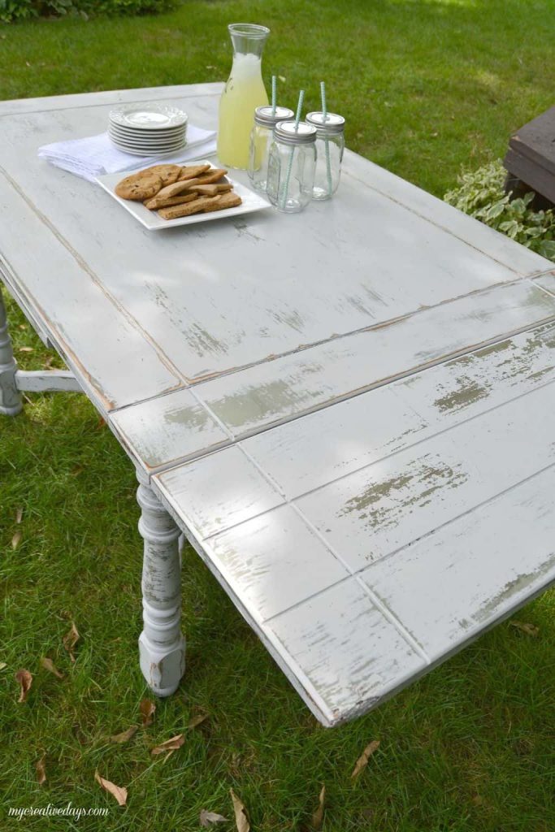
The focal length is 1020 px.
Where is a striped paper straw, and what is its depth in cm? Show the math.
Pixel: (292, 148)
Opposite edges: (282, 207), (302, 90)
Size in the image = sqrt((302 - 282)^2 + (207 - 90)^2) = 119 px
True size ≈ 19.5 cm
Distance = focal length * true size / size in the image = 1020 * 19.5 / 119 = 167.1 cm
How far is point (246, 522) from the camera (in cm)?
123.7
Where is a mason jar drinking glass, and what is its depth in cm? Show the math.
Pixel: (291, 166)
Opposite edges: (287, 212), (293, 122)
Size in the image = sqrt((293 - 287)^2 + (212 - 122)^2) = 90 px
True size ≈ 15.8 cm
Distance = focal length * true size / size in the image = 1020 * 15.8 / 90 = 179.1 cm
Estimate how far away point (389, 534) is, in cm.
124.4
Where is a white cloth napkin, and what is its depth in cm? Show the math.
Pixel: (114, 159)
Opposite edges: (41, 158), (214, 145)
Size in the image = sqrt((214 - 41)^2 + (158 - 145)^2) = 173 px
True size ≈ 31.5 cm
Distance = focal length * true size / size in the image = 1020 * 31.5 / 173 = 185.7 cm
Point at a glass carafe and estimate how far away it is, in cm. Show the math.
Pixel: (241, 93)
Opposite edges: (231, 166), (251, 23)
Size in the image = sqrt((251 - 231)^2 + (166 - 23)^2) = 144 px
True size ≈ 26.4 cm
Distance = focal length * true size / size in the image = 1020 * 26.4 / 144 = 187.0 cm
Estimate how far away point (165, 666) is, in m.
1.70
